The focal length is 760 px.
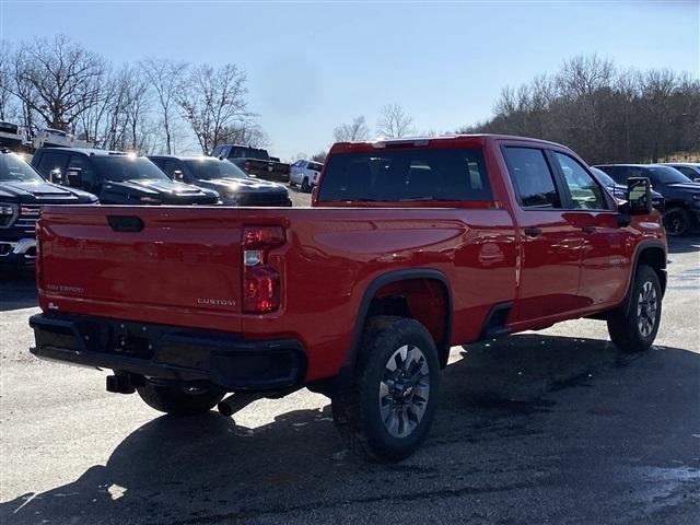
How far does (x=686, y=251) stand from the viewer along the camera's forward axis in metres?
16.5

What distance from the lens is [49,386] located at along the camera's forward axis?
6035 millimetres

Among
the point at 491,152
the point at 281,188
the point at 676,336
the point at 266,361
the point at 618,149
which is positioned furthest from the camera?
the point at 618,149

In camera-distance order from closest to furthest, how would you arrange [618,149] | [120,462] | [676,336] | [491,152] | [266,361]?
1. [266,361]
2. [120,462]
3. [491,152]
4. [676,336]
5. [618,149]

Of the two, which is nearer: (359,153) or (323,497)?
(323,497)

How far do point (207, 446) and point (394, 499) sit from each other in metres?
1.39

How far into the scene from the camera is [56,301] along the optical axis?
4.38 meters

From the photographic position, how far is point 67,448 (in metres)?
4.67

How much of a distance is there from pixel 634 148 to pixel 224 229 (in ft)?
168

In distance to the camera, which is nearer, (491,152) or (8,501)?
(8,501)

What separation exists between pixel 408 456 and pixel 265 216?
1763 mm

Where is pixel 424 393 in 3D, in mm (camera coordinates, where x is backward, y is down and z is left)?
(-4527, 781, -448)

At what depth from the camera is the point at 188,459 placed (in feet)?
14.7

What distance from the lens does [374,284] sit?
4.12 m

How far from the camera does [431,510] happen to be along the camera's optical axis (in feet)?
12.3

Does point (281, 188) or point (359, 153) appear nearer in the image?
point (359, 153)

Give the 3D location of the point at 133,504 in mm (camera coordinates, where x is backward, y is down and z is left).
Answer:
(-3861, 1234, 1101)

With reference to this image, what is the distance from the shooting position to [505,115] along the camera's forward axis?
62.8 m

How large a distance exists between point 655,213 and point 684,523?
14.3 feet

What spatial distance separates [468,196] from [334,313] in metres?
1.98

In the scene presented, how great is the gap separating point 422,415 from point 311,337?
110 centimetres

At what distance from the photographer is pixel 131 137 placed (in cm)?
5072

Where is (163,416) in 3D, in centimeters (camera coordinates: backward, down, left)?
(-532, 108, 131)
